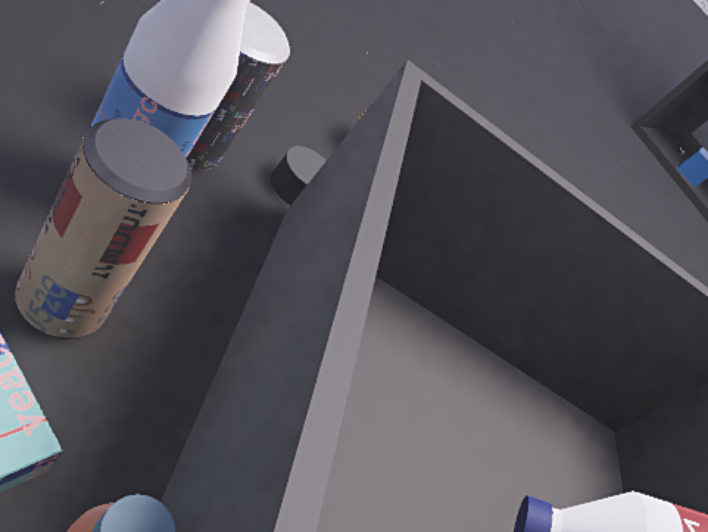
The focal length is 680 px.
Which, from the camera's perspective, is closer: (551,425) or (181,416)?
(181,416)

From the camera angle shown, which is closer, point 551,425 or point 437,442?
point 437,442

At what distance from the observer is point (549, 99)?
3.809 ft

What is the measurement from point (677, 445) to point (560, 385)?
0.109 m

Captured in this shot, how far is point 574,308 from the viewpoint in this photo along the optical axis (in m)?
0.574

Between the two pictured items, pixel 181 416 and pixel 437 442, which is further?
pixel 437 442

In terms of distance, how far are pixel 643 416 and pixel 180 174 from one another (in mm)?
513

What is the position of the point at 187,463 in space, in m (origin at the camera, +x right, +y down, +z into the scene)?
(-0.090, 0.106, 0.362)

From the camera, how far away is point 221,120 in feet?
1.636

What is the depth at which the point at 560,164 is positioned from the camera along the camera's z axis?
101.1 cm

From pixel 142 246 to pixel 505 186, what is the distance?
0.283 metres

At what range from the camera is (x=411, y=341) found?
0.567 metres

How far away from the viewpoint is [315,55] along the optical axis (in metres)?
0.771

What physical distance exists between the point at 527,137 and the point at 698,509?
0.596 metres

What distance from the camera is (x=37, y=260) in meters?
0.355

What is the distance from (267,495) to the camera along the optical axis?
229mm

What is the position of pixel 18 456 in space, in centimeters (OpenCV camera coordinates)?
(-15.7, 8.9, 31.3)
